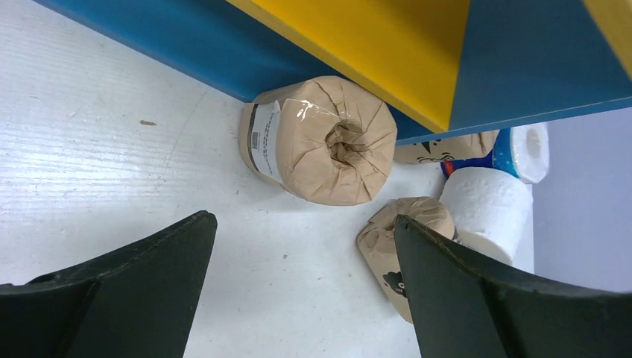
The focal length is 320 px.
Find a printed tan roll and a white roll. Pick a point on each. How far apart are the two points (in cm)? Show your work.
Printed tan roll: pixel (319, 130), depth ≈ 23.0 cm
White roll: pixel (486, 197), depth ≈ 40.8 cm
Difference in the image plane ≈ 22.2 cm
Depth difference = 40.8 − 23.0 = 17.8 cm
Distance = √(difference in the image plane² + depth difference²) = √(22.2² + 17.8²) = 28.5 cm
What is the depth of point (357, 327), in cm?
39.5
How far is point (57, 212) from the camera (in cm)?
24.3
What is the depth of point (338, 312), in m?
0.38
